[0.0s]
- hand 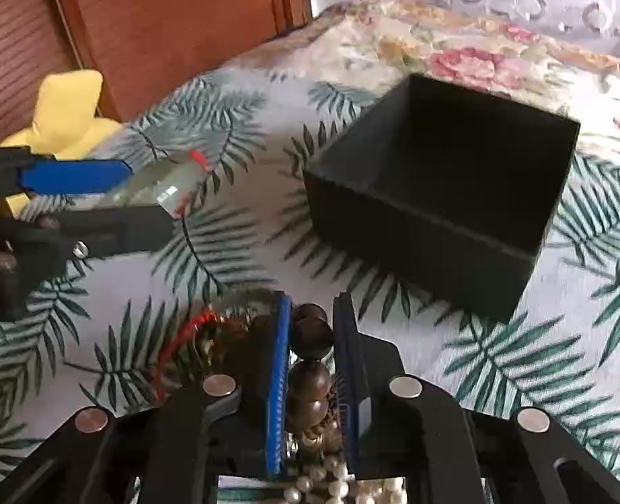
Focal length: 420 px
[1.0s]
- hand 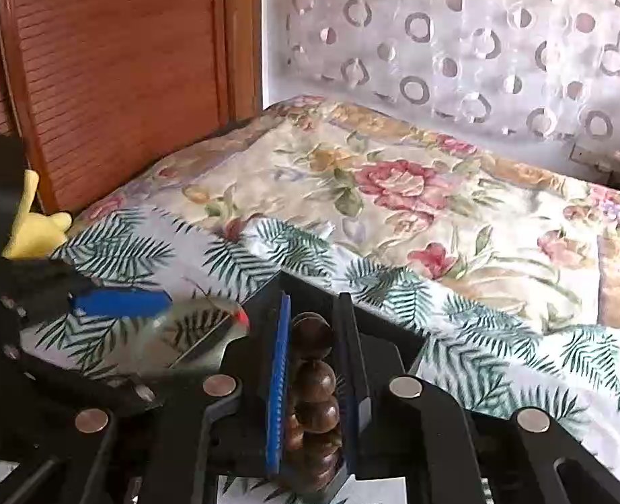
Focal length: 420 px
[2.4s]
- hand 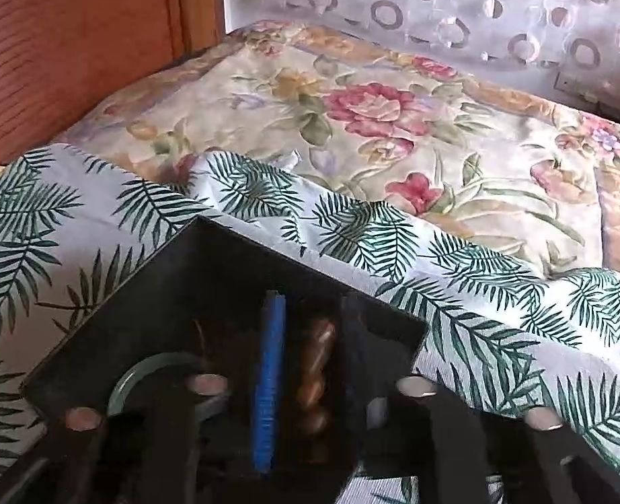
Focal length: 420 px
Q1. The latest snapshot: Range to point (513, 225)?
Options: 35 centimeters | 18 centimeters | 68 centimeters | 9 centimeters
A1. 68 centimeters

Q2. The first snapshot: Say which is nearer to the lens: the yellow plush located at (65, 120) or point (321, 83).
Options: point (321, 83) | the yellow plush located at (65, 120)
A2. point (321, 83)

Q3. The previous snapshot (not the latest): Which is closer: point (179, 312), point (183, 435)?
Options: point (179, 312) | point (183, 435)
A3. point (183, 435)

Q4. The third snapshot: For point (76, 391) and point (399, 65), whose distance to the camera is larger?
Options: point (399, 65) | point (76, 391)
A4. point (399, 65)

